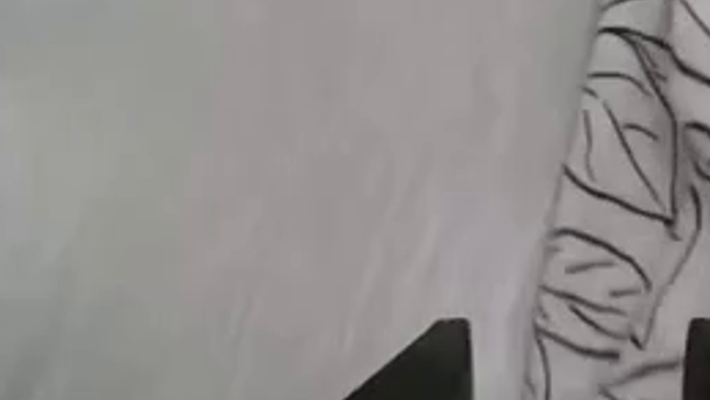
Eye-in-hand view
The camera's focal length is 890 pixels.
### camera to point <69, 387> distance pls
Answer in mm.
~204mm.

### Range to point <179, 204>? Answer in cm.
~21.6cm.

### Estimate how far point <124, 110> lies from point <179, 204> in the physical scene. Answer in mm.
~30mm.

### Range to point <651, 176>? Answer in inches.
~7.7in.

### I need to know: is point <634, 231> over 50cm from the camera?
No.

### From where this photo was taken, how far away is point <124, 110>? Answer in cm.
~22.9cm.

